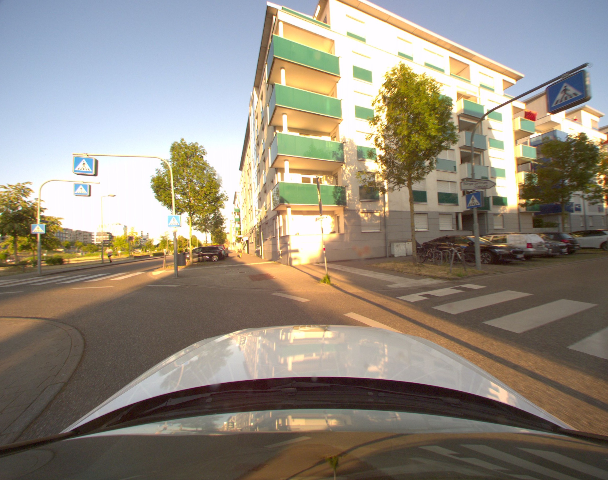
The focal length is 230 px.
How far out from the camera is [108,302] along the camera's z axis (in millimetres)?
6359

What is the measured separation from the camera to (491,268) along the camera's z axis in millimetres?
9228

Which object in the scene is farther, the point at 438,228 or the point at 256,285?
the point at 438,228

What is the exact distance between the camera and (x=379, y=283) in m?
7.53

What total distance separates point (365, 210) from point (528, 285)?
1000cm

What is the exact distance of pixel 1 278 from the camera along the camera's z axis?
13.0 meters

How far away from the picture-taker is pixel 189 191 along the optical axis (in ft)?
52.1

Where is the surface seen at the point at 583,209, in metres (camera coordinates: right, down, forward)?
(35.68, -3.77, 29.54)

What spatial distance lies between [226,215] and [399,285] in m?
45.0

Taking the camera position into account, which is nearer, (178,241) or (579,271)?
(579,271)

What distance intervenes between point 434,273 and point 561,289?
3.19 m

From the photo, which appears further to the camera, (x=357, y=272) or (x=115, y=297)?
(x=357, y=272)

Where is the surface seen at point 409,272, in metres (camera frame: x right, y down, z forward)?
(4.02, 1.32, 9.00)

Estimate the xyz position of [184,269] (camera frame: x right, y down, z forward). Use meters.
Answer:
(-7.92, 1.96, 14.59)

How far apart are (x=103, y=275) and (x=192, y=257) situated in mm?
5170

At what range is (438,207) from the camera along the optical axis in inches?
731

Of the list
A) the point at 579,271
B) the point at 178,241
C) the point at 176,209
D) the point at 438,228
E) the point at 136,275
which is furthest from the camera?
the point at 178,241

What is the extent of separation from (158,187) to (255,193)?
1216 centimetres

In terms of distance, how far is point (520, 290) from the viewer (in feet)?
19.3

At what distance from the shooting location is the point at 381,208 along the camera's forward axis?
16260 millimetres

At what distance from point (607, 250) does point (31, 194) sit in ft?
134

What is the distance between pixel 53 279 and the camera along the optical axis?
1205 centimetres

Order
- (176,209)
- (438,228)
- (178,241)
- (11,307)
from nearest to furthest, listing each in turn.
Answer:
(11,307) < (176,209) < (438,228) < (178,241)
